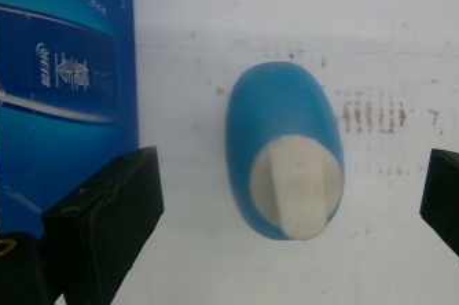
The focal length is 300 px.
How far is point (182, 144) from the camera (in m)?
0.289
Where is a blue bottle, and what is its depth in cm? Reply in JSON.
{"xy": [285, 157], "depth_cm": 10.1}
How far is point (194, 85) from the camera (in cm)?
28.4
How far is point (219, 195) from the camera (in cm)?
29.6
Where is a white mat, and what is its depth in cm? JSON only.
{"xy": [396, 37], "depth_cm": 28.8}
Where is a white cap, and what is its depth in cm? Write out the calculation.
Position in the image: (298, 186)
Endpoints: (258, 154), (331, 212)
Size in pixels = sqrt((331 - 258)**2 + (212 - 154)**2) = 93 px
Real size ~ 3.2 cm
Distance = focal length * real size / size in pixels = 300 * 3.2 / 93 = 10.3 cm
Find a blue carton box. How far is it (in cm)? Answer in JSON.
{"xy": [59, 92], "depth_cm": 16.4}
